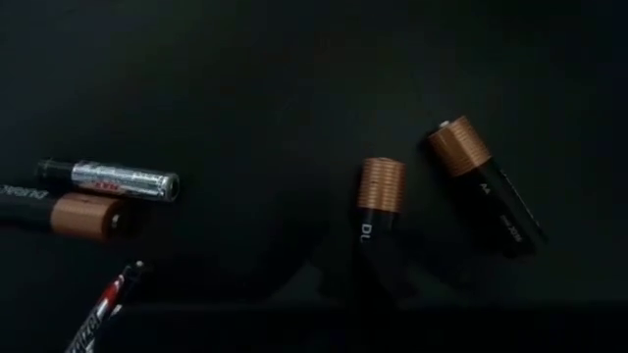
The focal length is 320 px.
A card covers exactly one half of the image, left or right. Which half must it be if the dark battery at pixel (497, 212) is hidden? Right
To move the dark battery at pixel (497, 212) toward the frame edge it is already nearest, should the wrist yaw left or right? Left
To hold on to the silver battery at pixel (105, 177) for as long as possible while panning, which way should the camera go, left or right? Left
